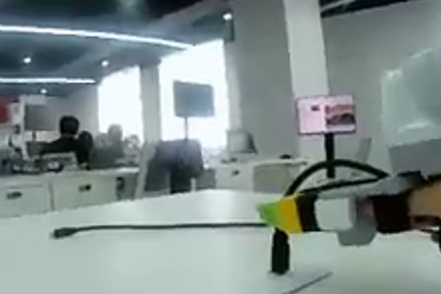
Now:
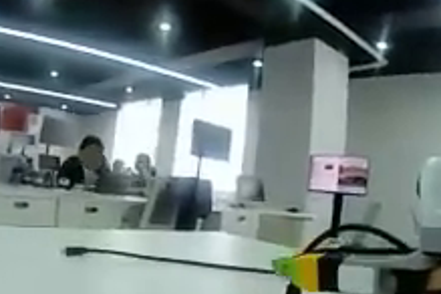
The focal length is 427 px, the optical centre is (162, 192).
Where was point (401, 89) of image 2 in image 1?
[375, 22]
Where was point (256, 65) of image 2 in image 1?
[227, 18]
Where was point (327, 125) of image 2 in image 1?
[306, 67]
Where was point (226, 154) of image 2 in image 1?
[211, 110]
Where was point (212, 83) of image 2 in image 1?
[186, 43]
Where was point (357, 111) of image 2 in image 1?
[334, 50]
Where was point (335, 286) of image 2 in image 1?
[316, 225]
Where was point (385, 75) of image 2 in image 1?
[358, 10]
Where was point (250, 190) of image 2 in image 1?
[240, 143]
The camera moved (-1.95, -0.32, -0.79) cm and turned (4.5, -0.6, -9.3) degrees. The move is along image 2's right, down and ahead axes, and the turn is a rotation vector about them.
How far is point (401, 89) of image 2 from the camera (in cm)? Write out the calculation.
Same point in image 1: (375, 22)
Lens distortion: too large to triangulate
Estimated depth ≈ 465.9 cm
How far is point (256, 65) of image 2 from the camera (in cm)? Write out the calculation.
Same point in image 1: (227, 18)
Lens distortion: too large to triangulate
Estimated depth ≈ 555.8 cm
